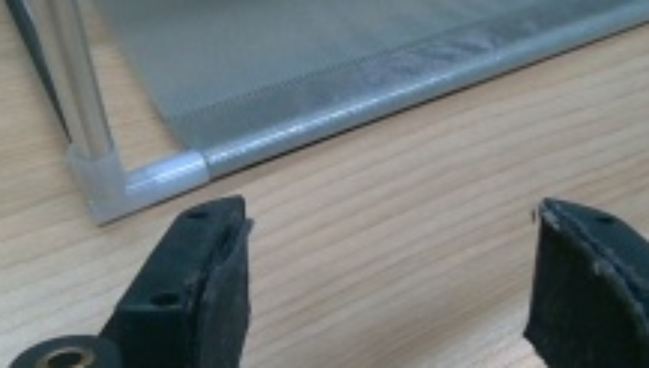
1. what is distance of the rack at (x=85, y=139) to the camera
I need it in cm. A rough figure will do.
~17 centimeters
2. what is distance of the spot at (x=13, y=231) to the camera
I need it in cm. A rough figure will do.
~19 centimeters
3. what is distance of the spot at (x=177, y=273) to the camera
I need it in cm. A rough figure will do.
~8 centimeters
4. what is distance of the spot at (x=168, y=348) to the camera
I need it in cm. A rough figure will do.
~7 centimeters
5. what is distance of the spot at (x=366, y=219) to the camera
I need it in cm. A rough figure will do.
~20 centimeters
6. what is distance of the spot at (x=88, y=106) to the camera
I need it in cm. A rough figure will do.
~16 centimeters
7. i need the depth for the spot at (x=213, y=294)
I need it in cm. A rough figure will do.
~8 centimeters
8. how far is the spot at (x=213, y=294) from the rack at (x=85, y=139) in real life
I need it in cm. A rough figure will do.
~10 centimeters
